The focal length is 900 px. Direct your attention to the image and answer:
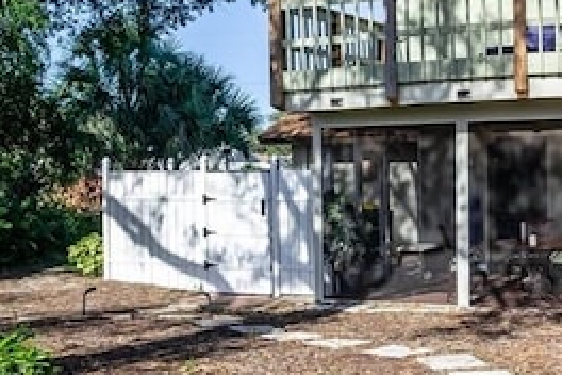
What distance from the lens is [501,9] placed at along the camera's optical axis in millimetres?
10233

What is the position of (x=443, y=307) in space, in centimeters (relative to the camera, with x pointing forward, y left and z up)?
(1109, -204, -150)

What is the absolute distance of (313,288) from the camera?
39.6 feet

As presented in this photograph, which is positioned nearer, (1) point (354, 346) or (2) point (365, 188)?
(1) point (354, 346)

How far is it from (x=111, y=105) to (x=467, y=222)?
32.0 ft

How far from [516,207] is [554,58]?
20.0 feet

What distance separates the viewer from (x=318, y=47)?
37.0 ft

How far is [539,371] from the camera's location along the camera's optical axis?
758cm

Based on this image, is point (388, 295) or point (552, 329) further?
point (388, 295)

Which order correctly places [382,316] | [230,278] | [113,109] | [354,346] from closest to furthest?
[354,346] < [382,316] < [230,278] < [113,109]

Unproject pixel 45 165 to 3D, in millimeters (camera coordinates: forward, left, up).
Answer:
(17686, 4452, 438)

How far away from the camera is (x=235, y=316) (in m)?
10.9

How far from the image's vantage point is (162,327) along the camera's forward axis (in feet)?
33.2

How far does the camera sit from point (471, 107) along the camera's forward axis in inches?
419

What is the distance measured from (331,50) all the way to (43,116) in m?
7.72

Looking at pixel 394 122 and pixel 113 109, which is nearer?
pixel 394 122

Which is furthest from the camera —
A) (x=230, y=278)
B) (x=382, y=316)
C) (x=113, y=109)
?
(x=113, y=109)

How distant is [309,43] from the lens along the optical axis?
37.0 ft

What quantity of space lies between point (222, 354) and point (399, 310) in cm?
327

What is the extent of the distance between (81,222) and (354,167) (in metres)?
7.41

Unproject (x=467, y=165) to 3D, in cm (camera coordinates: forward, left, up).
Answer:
(1090, -230, 28)

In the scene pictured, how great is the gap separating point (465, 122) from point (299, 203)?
2.65 meters

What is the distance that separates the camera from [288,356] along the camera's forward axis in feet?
27.4
